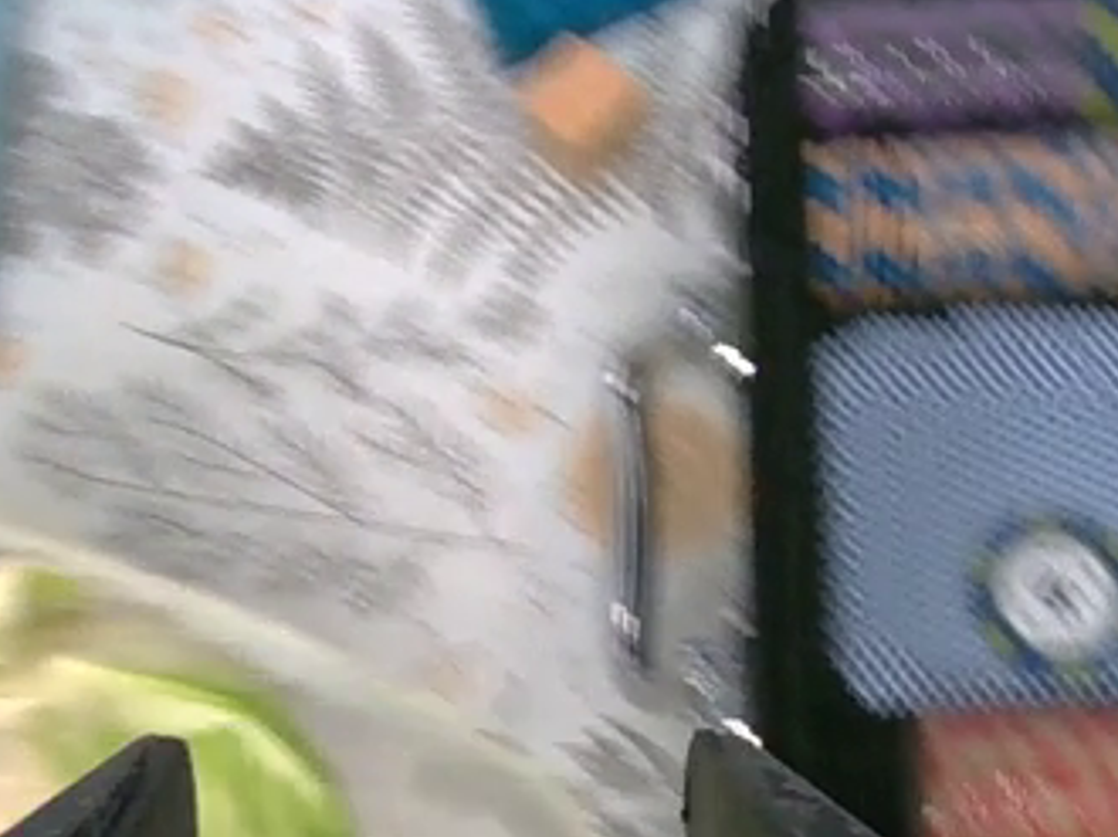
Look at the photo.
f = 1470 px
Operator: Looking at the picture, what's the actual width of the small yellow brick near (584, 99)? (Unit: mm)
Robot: about 33 mm
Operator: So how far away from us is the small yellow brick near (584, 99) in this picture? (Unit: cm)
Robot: about 40.1 cm
